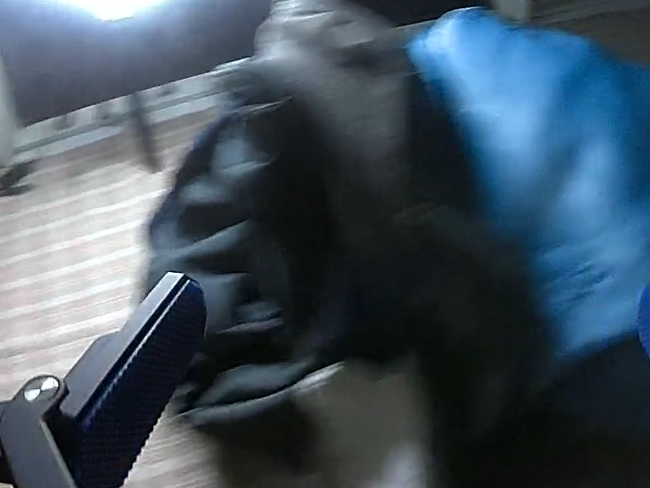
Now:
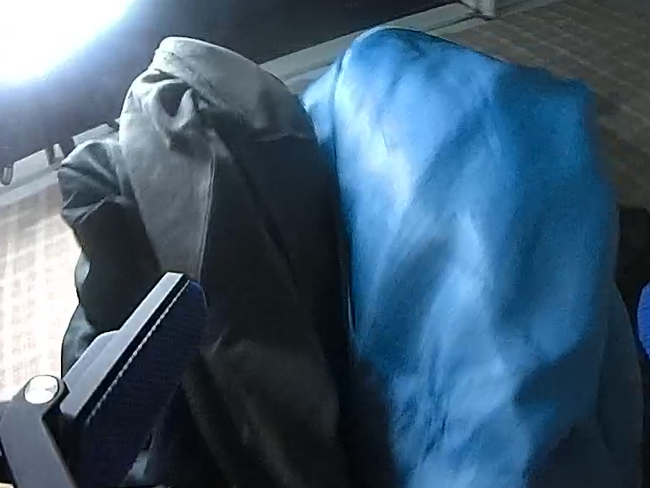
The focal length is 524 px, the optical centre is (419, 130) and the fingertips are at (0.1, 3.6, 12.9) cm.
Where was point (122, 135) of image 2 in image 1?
[273, 57]
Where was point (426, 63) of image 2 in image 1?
[527, 32]
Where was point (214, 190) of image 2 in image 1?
[391, 96]
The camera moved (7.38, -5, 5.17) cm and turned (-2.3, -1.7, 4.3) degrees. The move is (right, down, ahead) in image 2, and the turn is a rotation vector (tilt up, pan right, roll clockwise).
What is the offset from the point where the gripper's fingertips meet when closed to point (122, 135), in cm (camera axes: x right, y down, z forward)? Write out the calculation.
Same point in image 1: (273, 57)
Lens distortion: too large to triangulate
Depth ≈ 23.4 cm
Right of the camera ≈ -15.0 cm
Down from the camera ≈ 0.3 cm
Offset = (right, down, depth) - fingertips = (-15.0, 0.3, 23.4) - (0.1, 3.6, 12.9) = (-15.1, -3.3, 10.5) cm
Between the fingers? no
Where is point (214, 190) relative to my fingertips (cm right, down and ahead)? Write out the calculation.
Same point in image 1: (391, 96)
Lens distortion: small
With the camera's turn undone = (391, 96) rotated by (2.3, 1.7, -4.3) degrees = (403, 77)
Parallax in x = 403 - 214 = 189 px
Pixels from centre = 403 - 419 = -16 px
Depth = (focal length × move right - pixels from centre × move ahead) / parallax = (524 × 7.38 - (-16) × 5.17) / 189 = (3867.12 - (-82.72)) / 189 = 3949.84 / 189 = 20.9 cm
Right of the camera ≈ -8.7 cm
Down from the camera ≈ 2.5 cm
Offset = (right, down, depth) - fingertips = (-8.7, 2.5, 20.9) - (0.1, 3.6, 12.9) = (-8.8, -1.1, 8.0) cm
Between the fingers? no
